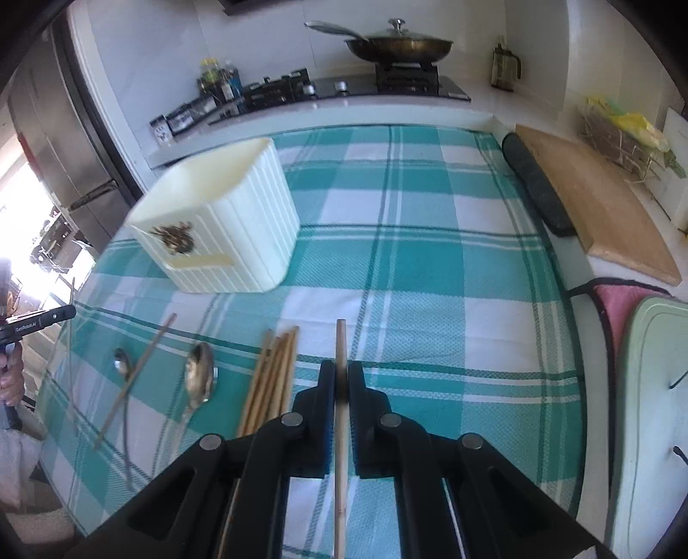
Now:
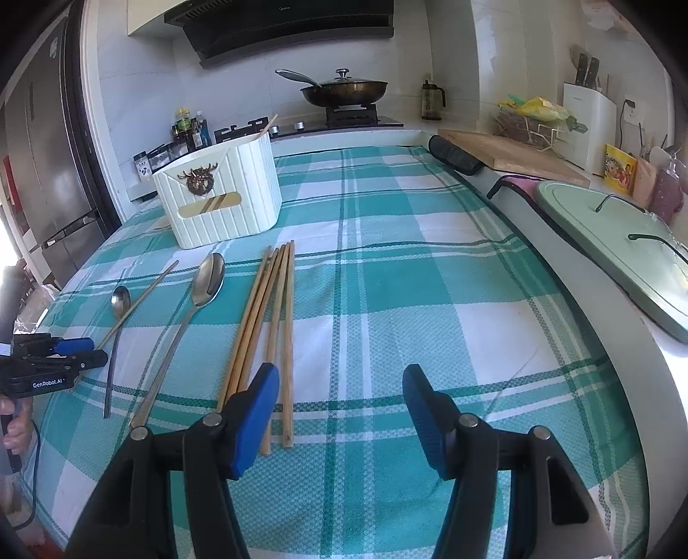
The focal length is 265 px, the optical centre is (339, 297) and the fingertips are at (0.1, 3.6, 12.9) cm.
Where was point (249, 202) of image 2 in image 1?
[243, 264]
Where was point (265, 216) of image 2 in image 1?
[267, 276]
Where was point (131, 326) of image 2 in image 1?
[136, 396]
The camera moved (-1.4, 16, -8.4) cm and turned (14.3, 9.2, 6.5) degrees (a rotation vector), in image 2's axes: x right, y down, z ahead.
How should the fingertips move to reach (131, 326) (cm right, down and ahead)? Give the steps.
In image 1: (136, 396)
Lens distortion: too large to triangulate
Depth ≈ 23.2 cm
Right of the camera ≈ -23.8 cm
Down from the camera ≈ 3.3 cm
From the fingertips = (right, down, depth) − fingertips = (-23.8, 3.3, 23.2) − (0.1, 3.6, 12.9) = (-23.9, -0.3, 10.3) cm
Between the fingers? no
